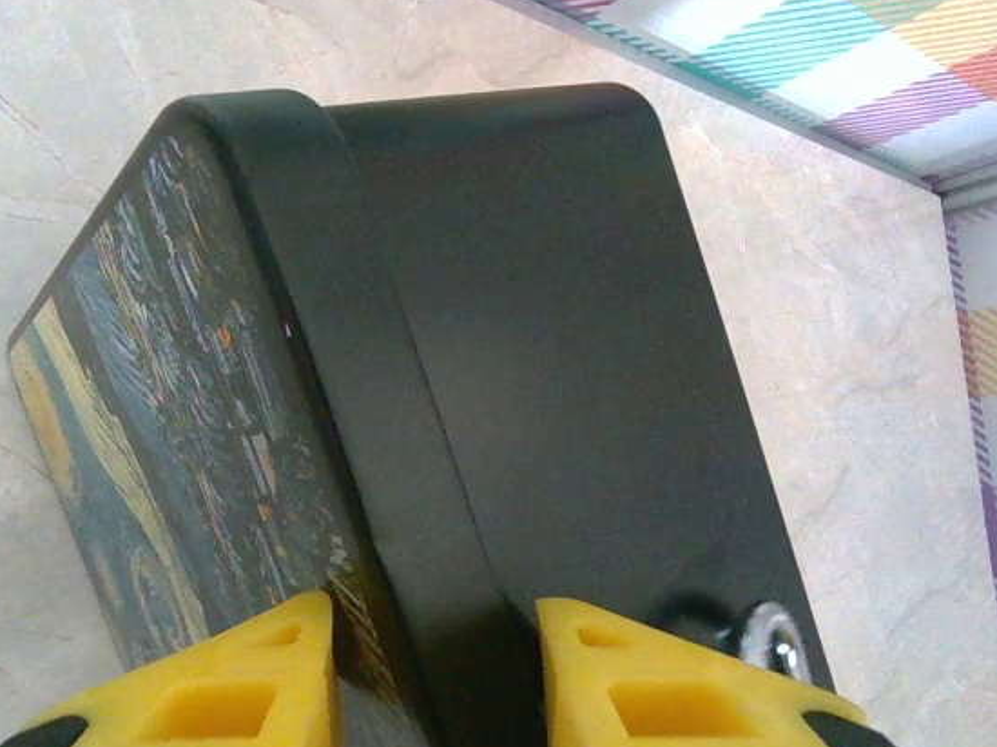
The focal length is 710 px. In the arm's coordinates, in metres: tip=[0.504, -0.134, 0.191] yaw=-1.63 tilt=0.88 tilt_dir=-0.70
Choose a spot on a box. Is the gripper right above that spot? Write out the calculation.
Box: pixel (174, 441)
Where the gripper would land: (441, 639)
Gap right in the picture ≈ -0.025 m
Gap up in the picture ≈ 0.028 m
Picture right, in the arm's axes = (cos(yaw), sin(yaw)) = (cos(-1.63), sin(-1.63)) = (-0.059, -0.998)
Picture up, in the arm's axes = (-sin(yaw), cos(yaw)) = (0.998, -0.059)
Move = gap right × picture right + gap up × picture up = -0.025 × (-0.059, -0.998) + 0.028 × (0.998, -0.059) = (0.029, 0.023) m
Goal = tip + move = (0.504, -0.134) + (0.029, 0.023) = (0.533, -0.111) m
Length of the move = √(0.029² + 0.023²) = 0.037 m
Lined up (within 0.02 m)? 0.037 ≥ 0.02, so no
